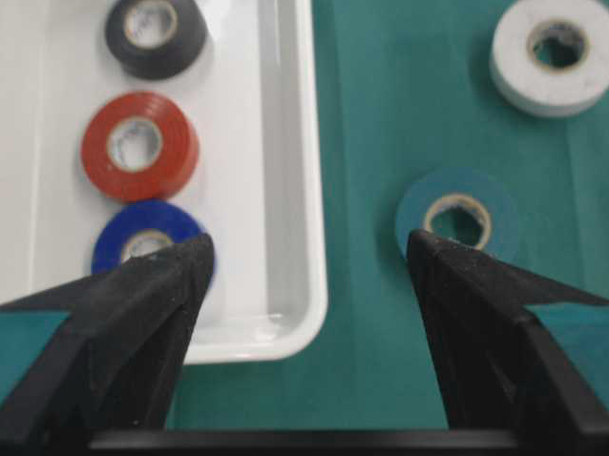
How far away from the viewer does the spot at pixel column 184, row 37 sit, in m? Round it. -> 0.40 meters.
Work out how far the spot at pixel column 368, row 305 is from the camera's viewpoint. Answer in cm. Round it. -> 37 centimeters.
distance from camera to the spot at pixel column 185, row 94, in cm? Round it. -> 41 centimeters.
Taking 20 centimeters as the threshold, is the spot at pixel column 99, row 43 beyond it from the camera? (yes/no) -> Yes.
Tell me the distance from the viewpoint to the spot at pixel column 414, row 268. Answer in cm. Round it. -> 15 centimeters.
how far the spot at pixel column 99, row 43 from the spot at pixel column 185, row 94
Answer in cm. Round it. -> 8 centimeters.
